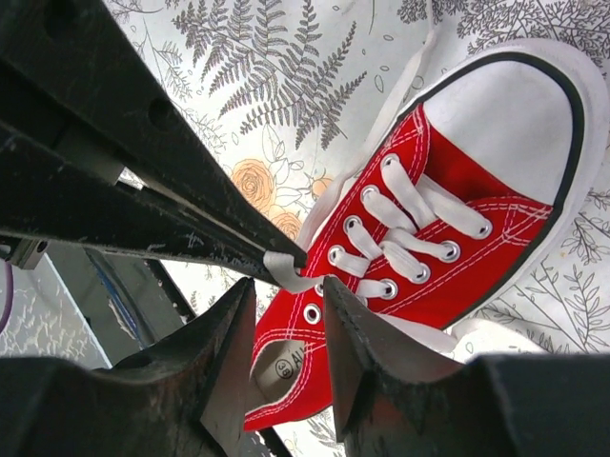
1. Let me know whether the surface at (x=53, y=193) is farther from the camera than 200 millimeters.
no
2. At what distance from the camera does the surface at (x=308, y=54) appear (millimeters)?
around 247 millimeters
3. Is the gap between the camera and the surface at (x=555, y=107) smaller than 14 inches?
yes
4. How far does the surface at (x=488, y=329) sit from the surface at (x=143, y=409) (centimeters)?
around 20.9 centimeters
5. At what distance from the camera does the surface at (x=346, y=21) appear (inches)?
around 9.2 inches
